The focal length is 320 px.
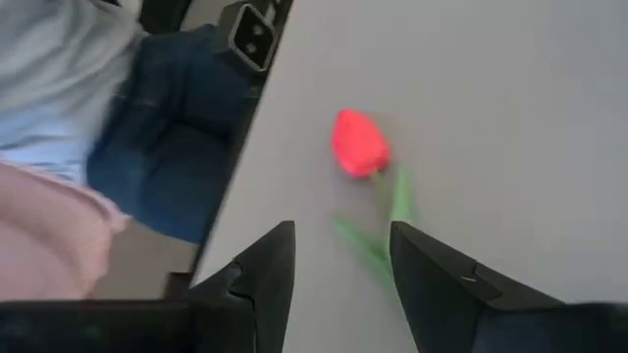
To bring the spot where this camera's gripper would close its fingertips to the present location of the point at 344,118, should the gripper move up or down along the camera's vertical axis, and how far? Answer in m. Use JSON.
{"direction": "up", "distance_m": 0.057}

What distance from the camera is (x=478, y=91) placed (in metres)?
0.200

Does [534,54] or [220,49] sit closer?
[534,54]

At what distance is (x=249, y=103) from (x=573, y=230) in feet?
0.840

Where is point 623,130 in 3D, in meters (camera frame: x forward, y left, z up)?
(0.162, -0.159, 0.024)

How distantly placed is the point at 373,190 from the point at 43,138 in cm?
41.6

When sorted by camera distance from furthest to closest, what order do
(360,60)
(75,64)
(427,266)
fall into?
(75,64) > (360,60) > (427,266)

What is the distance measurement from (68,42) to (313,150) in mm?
360

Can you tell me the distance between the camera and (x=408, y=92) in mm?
220

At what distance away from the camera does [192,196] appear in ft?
1.305

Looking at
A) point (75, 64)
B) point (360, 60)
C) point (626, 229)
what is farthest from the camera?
point (75, 64)

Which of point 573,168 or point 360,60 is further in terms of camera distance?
point 360,60

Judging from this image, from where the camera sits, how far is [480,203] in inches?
7.14

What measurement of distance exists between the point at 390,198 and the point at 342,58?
123mm

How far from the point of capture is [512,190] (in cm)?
17.6

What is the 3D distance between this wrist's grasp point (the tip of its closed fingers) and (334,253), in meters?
0.107

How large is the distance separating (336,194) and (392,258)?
12.3 centimetres

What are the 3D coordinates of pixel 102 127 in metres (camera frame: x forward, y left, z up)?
(0.419, 0.284, 0.067)

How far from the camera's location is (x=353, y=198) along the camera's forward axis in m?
0.216

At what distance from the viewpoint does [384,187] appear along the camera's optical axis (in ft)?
0.685

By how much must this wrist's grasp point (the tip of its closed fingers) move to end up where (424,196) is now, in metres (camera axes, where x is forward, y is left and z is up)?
(0.087, -0.057, 0.007)

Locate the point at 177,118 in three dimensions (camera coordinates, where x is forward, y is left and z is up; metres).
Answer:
(0.438, 0.192, 0.083)

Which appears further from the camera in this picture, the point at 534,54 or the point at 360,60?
the point at 360,60

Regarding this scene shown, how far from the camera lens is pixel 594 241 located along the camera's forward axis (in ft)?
0.506

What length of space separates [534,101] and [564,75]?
22 mm

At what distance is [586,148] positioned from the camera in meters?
0.166

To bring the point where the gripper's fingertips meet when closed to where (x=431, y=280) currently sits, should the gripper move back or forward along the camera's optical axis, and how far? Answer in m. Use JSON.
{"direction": "back", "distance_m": 0.032}
